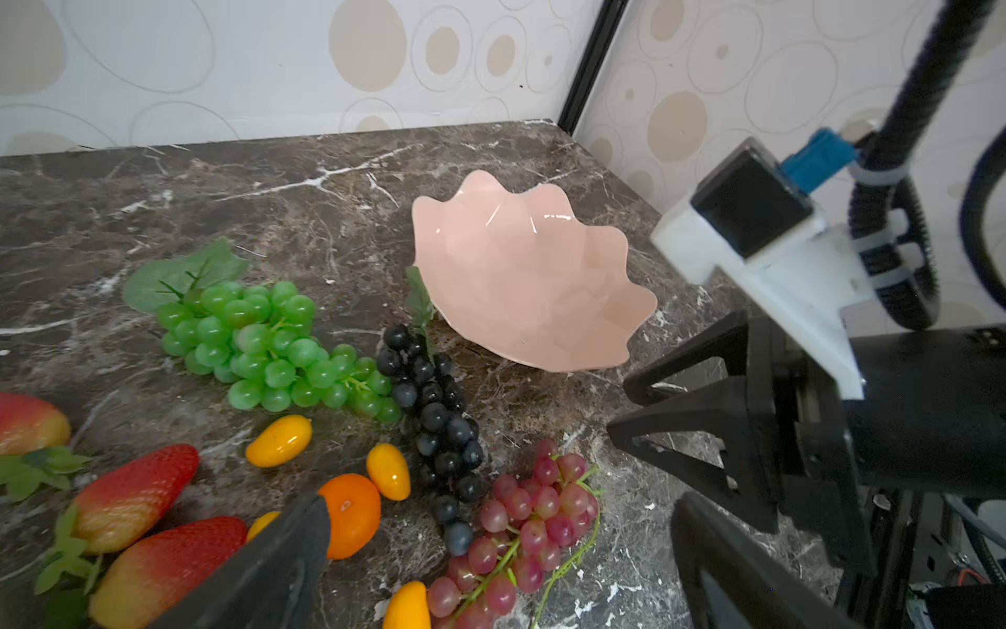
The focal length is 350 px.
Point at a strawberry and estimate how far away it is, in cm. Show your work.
Pixel: (123, 503)
Endpoints: (117, 469), (155, 522)
Size in the image = √((155 - 117)² + (522 - 469)²) = 65 px
True size ≈ 3.5 cm
Depth = focal length × true size / size in the image = 350 × 3.5 / 65 = 18.8 cm
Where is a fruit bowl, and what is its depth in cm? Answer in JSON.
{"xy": [525, 278], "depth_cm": 41.1}
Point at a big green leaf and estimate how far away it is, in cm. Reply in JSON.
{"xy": [162, 280], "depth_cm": 24.8}
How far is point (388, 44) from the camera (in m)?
0.47
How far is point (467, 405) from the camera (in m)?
0.30
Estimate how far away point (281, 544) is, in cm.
7.5
